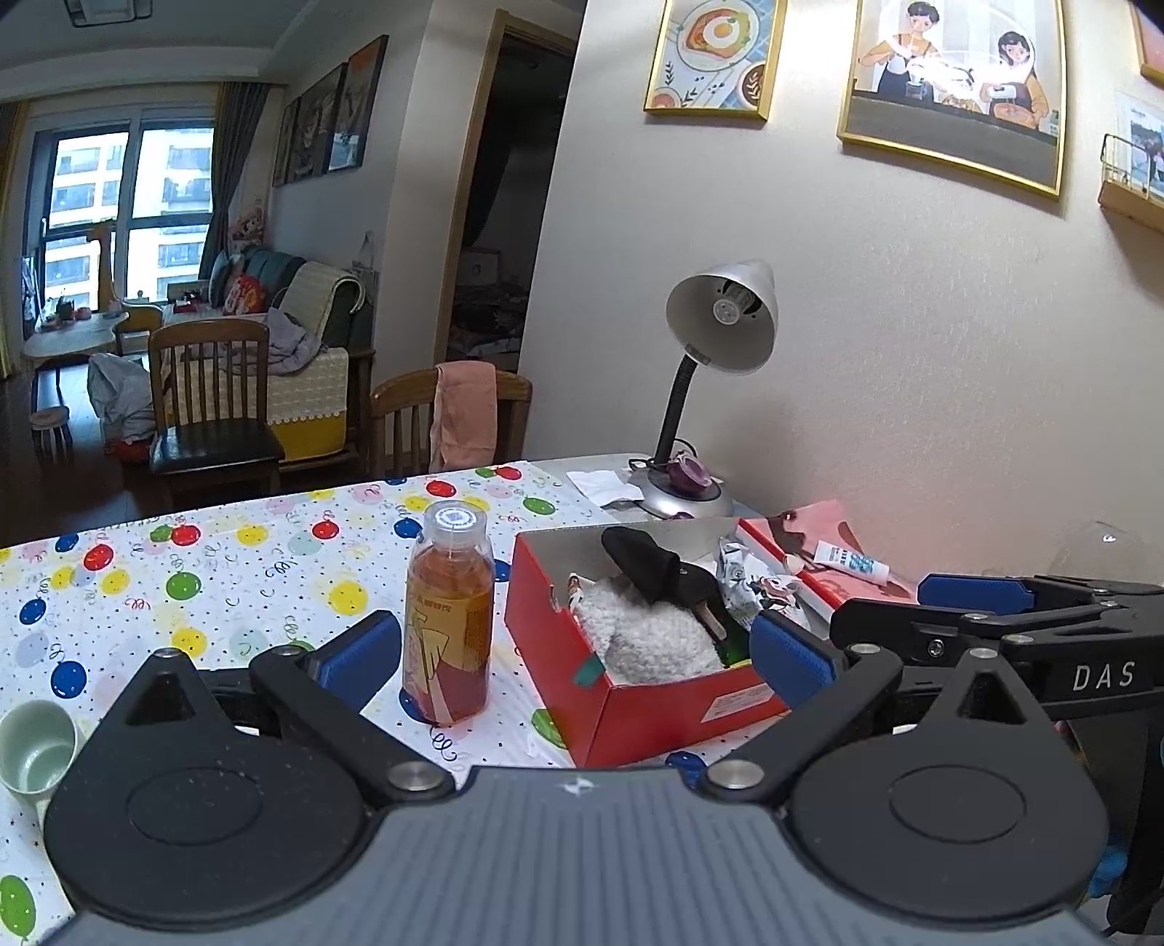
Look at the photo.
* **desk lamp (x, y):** (717, 364)
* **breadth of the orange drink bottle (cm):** 6.5
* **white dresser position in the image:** no white dresser visible
